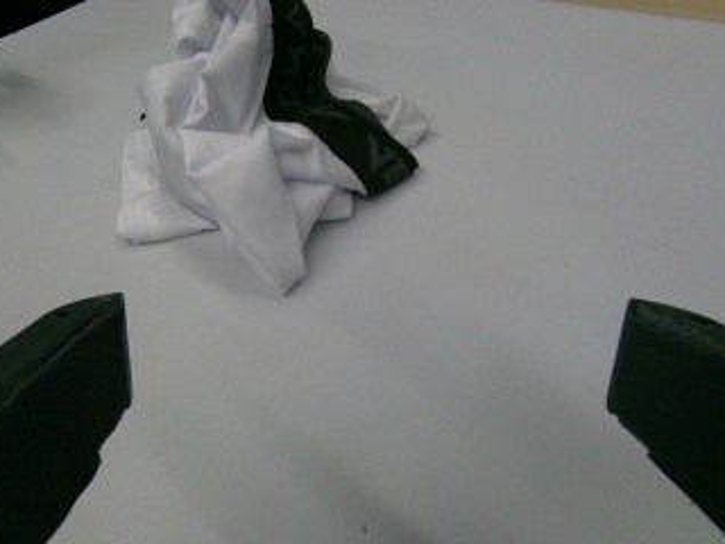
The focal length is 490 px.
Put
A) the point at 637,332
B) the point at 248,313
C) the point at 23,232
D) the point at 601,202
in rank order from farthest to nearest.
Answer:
the point at 23,232
the point at 601,202
the point at 248,313
the point at 637,332

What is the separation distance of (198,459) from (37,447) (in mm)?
121

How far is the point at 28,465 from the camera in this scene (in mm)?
58

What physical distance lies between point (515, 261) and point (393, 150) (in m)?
0.085

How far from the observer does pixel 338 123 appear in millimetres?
256

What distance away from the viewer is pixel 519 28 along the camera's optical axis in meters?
0.367

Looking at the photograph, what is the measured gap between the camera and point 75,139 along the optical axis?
0.332 m

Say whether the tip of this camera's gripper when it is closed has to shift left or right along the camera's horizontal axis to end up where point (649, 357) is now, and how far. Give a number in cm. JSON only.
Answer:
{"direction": "right", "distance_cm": 4.6}

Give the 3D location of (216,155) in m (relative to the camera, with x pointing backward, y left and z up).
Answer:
(-0.211, 0.064, 0.051)

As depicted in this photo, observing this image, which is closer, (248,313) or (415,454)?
(415,454)

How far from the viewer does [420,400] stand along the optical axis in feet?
0.590

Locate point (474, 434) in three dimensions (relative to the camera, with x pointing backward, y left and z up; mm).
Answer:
(-170, -37, -55)

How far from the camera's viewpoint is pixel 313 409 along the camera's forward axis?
0.181 meters

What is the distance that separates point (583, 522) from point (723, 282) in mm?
116

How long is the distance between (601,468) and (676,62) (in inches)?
10.57

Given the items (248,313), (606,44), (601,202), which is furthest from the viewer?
(606,44)

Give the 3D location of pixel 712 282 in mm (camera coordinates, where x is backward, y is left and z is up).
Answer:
(-204, -136, -4)

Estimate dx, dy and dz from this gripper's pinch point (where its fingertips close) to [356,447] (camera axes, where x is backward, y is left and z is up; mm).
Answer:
(-57, 1, -54)

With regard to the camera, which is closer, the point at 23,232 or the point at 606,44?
the point at 23,232

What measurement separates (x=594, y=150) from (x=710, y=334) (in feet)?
0.703

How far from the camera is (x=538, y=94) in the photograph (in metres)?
0.306

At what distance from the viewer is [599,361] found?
185mm

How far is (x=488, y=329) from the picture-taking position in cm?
19.8

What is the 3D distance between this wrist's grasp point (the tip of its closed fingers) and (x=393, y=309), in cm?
9.7

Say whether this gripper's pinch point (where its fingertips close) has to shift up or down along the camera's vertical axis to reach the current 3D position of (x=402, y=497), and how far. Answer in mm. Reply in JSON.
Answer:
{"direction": "down", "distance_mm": 65}

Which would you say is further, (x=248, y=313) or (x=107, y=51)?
(x=107, y=51)

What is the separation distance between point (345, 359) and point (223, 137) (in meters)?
0.114
